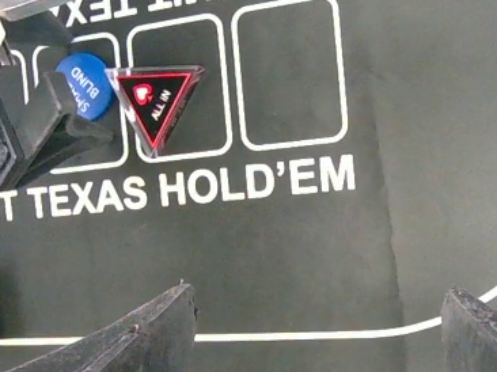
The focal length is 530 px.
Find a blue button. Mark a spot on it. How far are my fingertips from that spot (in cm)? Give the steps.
Where the fingertips would meet: pixel (315, 300), depth ≈ 14.9 cm
Blue button: pixel (83, 71), depth ≈ 37.4 cm
Forward = object depth - fingertip depth = 37.4 - 14.9 = 22.5 cm
Right of the fingertips ≈ -16.7 cm
Down from the fingertips ≈ -13.2 cm
Distance = √(forward² + right² + down²) = √(22.5² + (-16.7)² + (-13.2)²) = 31.0 cm
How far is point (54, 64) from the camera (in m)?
0.384
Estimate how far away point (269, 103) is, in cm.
34.9
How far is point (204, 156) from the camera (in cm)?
36.2
